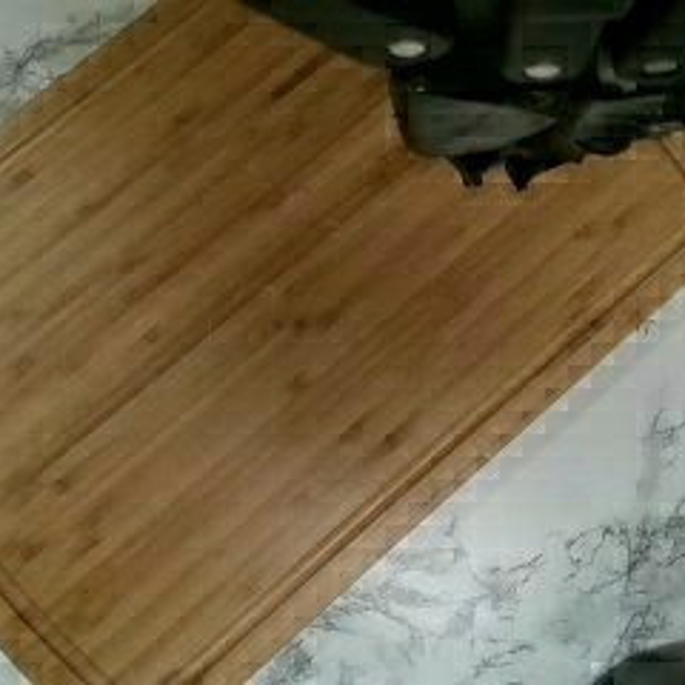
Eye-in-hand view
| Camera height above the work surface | 17in |
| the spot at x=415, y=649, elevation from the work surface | 0in |
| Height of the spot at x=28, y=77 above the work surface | 0in |
